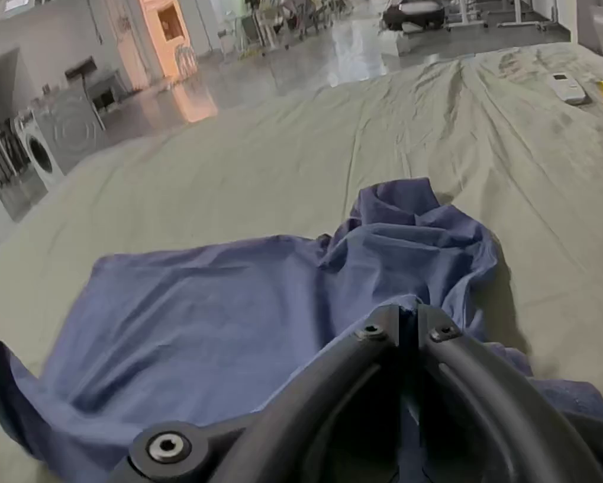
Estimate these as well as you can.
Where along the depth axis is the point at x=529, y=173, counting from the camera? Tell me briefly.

The point at x=529, y=173 sits about 0.34 m away.

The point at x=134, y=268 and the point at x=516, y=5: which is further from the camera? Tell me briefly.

The point at x=516, y=5 lies farther out.

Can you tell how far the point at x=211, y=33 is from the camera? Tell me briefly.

Looks like 6.07 m.

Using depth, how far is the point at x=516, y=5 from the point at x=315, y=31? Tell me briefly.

The distance is about 3.81 m.

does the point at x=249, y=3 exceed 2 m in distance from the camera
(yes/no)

yes

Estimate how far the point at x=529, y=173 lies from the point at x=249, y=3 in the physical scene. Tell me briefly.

I get 6.80 m.

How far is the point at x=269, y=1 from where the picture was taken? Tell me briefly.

Looks like 5.23 m.

